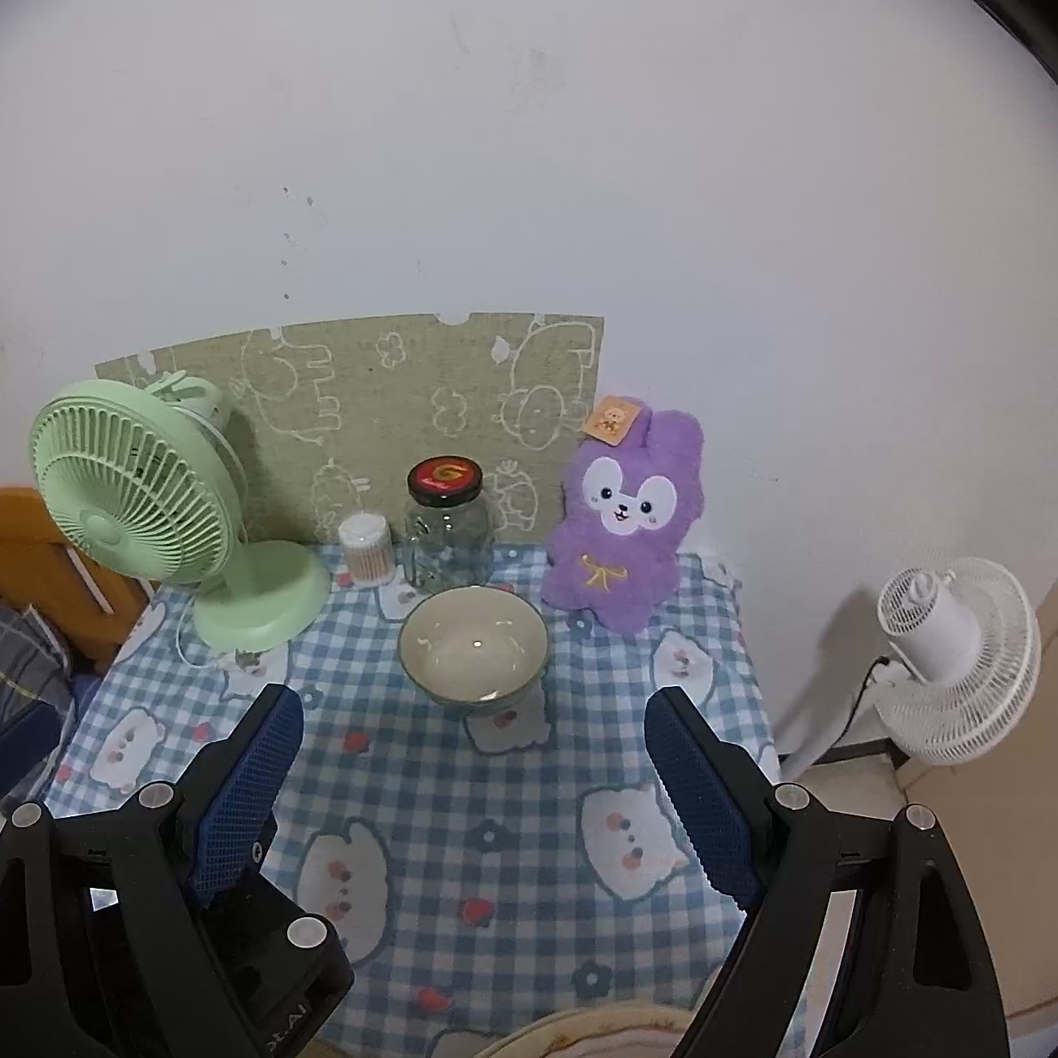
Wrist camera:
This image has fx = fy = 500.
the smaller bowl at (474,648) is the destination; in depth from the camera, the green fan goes farther
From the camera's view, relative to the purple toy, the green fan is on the left.
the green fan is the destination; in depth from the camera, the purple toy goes closer
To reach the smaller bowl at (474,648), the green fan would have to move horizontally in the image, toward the right.
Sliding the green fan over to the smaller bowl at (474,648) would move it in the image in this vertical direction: down.
